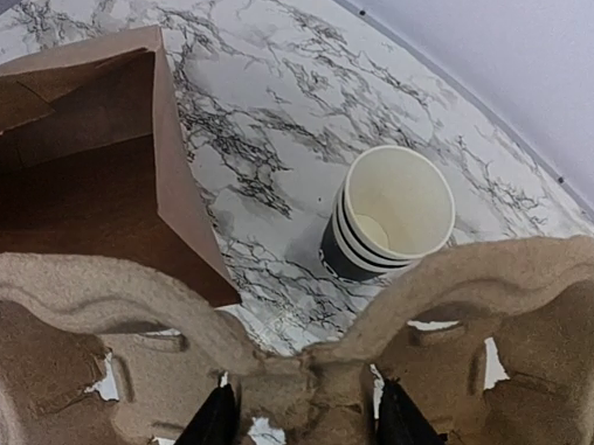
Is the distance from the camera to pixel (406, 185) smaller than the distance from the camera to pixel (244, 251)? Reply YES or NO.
YES
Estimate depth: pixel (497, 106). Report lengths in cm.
53.9cm
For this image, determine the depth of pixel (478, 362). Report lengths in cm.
11.4cm
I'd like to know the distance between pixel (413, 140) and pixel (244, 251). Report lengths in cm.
25.3cm
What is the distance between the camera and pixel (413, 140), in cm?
48.6cm
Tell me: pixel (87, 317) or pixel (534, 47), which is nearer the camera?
Pixel (87, 317)
